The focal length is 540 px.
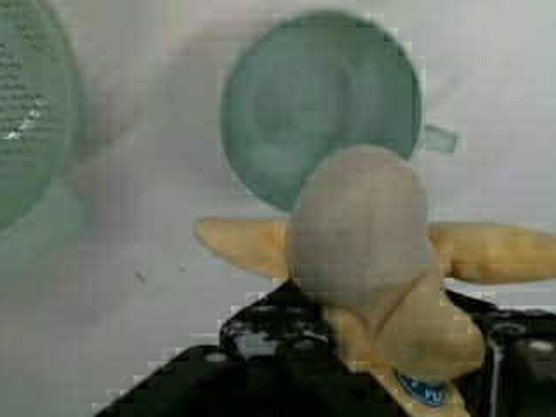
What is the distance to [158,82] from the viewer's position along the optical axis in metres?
0.362

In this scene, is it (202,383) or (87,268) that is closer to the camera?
(202,383)

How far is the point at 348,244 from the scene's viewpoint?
13.5 centimetres

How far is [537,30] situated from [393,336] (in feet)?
1.054

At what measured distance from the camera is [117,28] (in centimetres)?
35.2

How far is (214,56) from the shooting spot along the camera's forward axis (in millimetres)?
357

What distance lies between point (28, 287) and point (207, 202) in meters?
0.145

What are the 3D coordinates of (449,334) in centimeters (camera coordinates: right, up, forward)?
(4.0, -3.0, 12.8)

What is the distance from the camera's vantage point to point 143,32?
13.89 inches

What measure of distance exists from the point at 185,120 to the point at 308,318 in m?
0.266

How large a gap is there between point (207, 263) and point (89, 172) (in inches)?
4.25

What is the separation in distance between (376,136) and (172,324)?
0.633 ft

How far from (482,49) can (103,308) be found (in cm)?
32.2

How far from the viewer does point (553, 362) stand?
11.0cm

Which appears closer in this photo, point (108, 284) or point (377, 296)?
point (377, 296)

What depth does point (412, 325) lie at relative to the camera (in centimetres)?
13.0

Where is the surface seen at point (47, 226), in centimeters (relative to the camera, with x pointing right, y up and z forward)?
(-17.2, -1.4, 39.5)

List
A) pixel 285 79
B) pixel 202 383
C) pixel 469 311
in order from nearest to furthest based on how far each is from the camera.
pixel 202 383 < pixel 469 311 < pixel 285 79

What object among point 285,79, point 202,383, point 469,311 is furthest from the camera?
point 285,79

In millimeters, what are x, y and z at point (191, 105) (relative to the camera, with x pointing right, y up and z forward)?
(-59, 71, 367)

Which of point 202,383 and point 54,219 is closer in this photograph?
point 202,383

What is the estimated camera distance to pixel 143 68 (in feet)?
1.179

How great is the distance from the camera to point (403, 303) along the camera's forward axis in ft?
0.439
